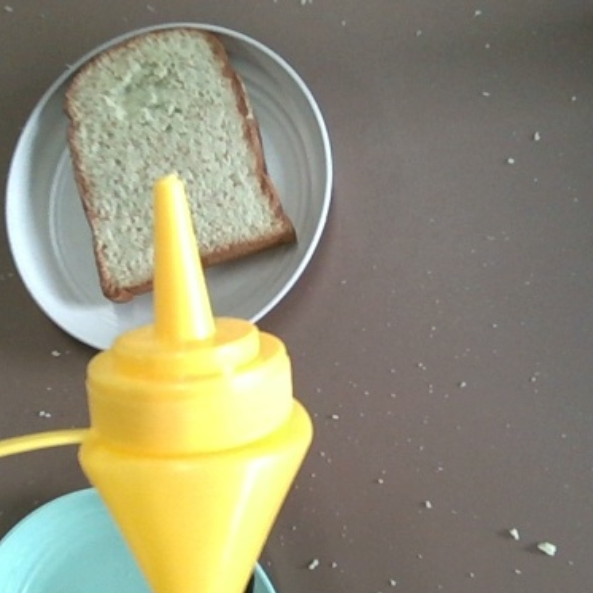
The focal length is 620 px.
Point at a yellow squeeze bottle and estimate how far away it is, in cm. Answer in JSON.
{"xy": [194, 445], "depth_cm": 10.9}
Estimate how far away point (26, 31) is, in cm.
41.1
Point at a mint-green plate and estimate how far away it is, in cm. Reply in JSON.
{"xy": [61, 584], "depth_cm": 36.7}
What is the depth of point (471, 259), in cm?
34.0
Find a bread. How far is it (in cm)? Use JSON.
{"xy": [156, 107], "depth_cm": 35.2}
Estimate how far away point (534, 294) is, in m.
0.331
